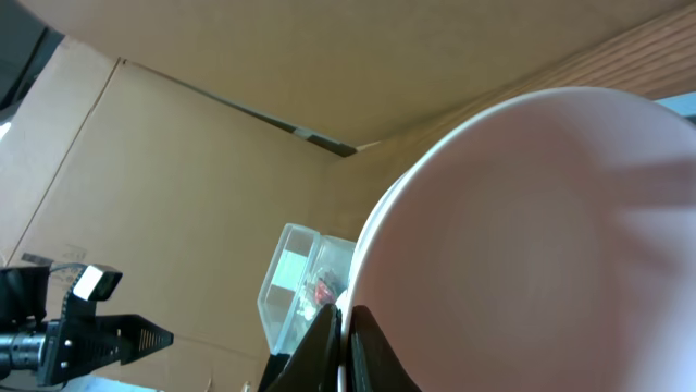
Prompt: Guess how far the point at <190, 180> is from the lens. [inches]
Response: Estimated at 39.7 in.

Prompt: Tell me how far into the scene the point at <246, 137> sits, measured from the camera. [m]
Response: Estimated at 1.071 m.

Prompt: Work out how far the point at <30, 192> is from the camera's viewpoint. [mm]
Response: It's roughly 848 mm from the lens.

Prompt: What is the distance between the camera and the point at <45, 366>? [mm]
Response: Roughly 368 mm.

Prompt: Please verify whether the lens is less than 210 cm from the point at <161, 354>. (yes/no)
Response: yes

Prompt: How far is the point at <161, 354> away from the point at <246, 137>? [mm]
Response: It comes to 655 mm.

